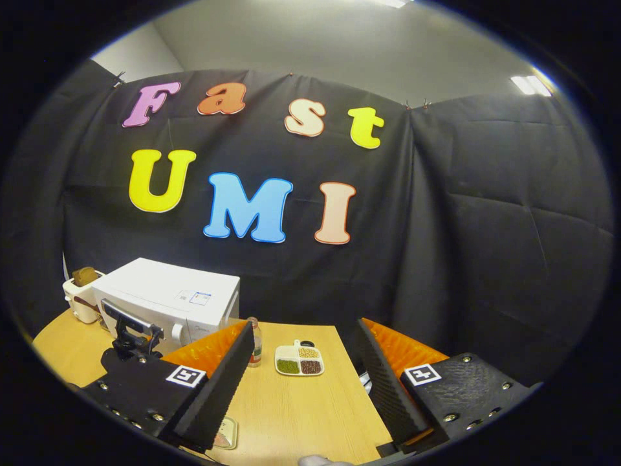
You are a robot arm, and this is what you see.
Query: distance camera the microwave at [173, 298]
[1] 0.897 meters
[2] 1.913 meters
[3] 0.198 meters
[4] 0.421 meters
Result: [4] 0.421 meters
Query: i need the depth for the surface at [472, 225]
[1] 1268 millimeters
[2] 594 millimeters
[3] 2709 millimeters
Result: [2] 594 millimeters
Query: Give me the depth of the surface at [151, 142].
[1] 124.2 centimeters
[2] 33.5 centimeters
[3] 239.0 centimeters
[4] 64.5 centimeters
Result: [4] 64.5 centimeters
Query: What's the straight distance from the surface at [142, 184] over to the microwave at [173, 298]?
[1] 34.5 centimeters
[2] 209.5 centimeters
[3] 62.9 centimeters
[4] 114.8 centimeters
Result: [3] 62.9 centimeters
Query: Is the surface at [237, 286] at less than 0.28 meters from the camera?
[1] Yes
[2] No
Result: [2] No
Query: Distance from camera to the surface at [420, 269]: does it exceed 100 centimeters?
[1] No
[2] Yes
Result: [1] No
